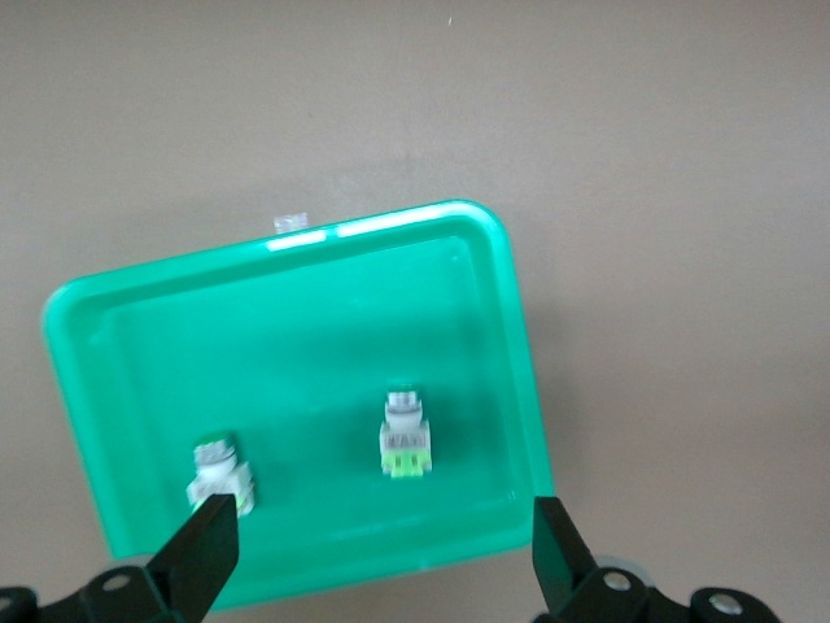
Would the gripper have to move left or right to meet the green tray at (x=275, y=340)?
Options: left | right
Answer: left
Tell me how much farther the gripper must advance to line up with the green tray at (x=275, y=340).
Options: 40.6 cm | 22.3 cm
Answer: 22.3 cm
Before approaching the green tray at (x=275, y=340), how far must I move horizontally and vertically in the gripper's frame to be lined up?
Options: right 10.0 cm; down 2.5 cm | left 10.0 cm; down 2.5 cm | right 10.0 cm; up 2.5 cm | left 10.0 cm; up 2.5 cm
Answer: left 10.0 cm; up 2.5 cm
